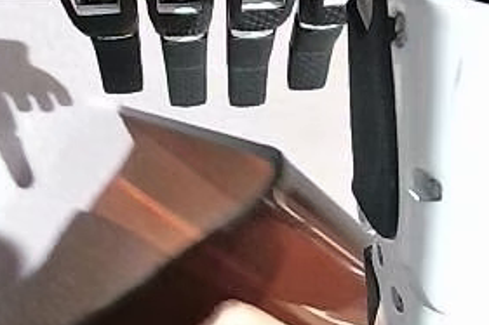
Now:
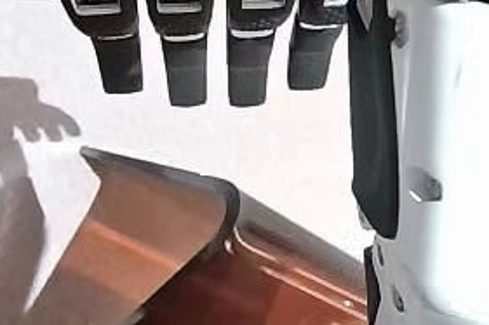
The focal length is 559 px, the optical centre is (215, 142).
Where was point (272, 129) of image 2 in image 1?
[297, 115]
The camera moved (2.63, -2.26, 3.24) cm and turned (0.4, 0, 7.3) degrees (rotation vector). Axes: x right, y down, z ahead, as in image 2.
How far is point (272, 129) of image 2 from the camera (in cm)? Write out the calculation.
In image 1: (297, 115)
Lens distortion: small
Corrected for the turn = (297, 115) rotated by (-0.4, 0, -7.3) degrees = (293, 109)
Disparity in x = 293 - 272 = 21 px
Pixels from centre = 293 - 215 = 78 px
Depth = (focal length × move right - pixels from centre × move ahead) / disparity = (559 × 2.63 - 78 × 3.24) / 21 = (1470.17 - 252.72) / 21 = 1217.45 / 21 = 58.0 cm
